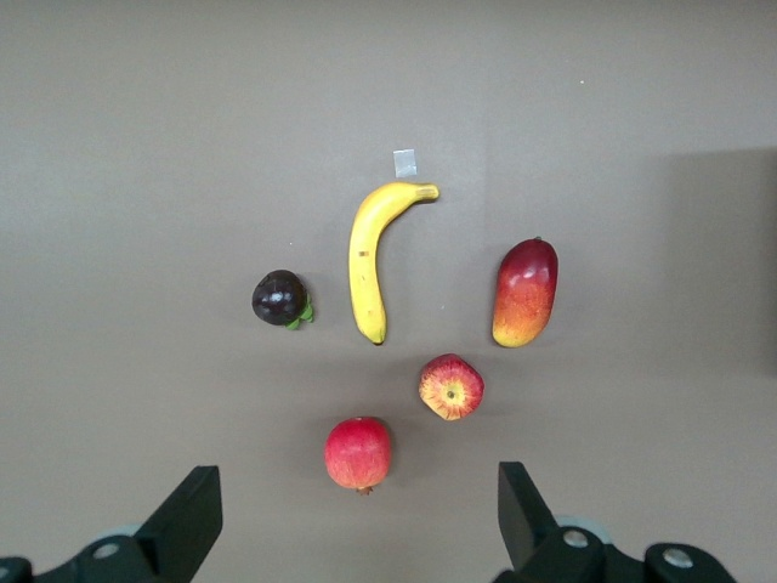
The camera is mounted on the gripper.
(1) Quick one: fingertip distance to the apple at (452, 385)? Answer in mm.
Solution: 348 mm away.
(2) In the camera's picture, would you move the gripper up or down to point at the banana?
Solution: Needs to go up.
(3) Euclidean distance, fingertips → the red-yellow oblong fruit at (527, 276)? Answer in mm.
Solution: approx 370 mm
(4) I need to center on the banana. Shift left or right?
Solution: I'd say right.
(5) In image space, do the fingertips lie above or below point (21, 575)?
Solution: The fingertips appear above point (21, 575) in the image.
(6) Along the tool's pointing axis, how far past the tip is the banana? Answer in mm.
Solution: I'd say 365 mm.
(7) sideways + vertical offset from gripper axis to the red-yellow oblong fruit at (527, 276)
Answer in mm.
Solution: Move the gripper 151 mm to the right and 55 mm up.
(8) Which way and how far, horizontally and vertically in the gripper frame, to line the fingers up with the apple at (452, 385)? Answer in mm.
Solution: In the gripper's frame, pointing the fingers straight at the apple at (452, 385) calls for a shift of 74 mm to the right and 62 mm down.
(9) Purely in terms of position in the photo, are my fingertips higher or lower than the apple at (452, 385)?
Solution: The fingertips are lower in the photo.
